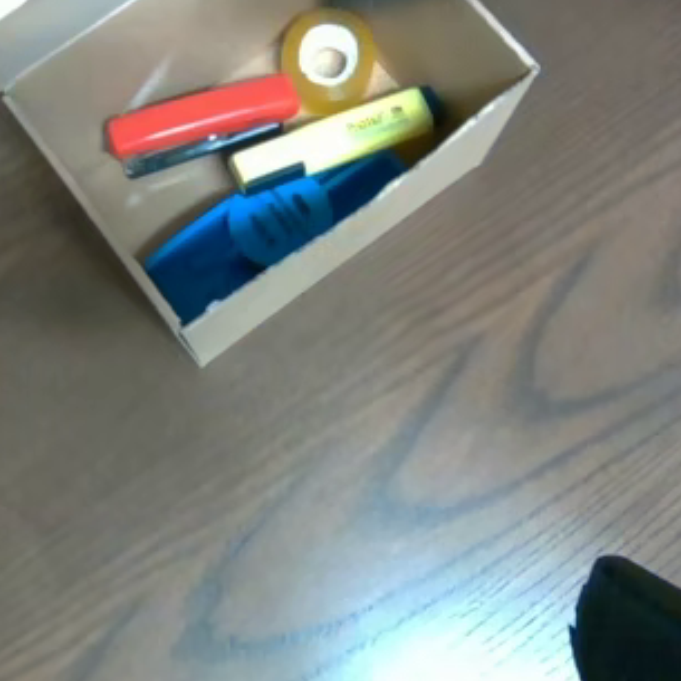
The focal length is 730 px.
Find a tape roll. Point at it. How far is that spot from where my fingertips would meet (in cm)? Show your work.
Where the fingertips would meet: pixel (228, 595), depth ≈ 9.5 cm
Tape roll: pixel (331, 54), depth ≈ 40.2 cm
Forward = object depth − fingertip depth = 40.2 − 9.5 = 30.7 cm
Right of the fingertips ≈ 5.4 cm
Down from the fingertips ≈ -19.2 cm
Straight-line distance = √(forward² + right² + down²) = √(30.7² + 5.4² + (-19.2)²) = 36.6 cm
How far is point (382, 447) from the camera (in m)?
0.37
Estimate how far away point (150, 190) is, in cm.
40.3
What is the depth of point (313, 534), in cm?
36.6
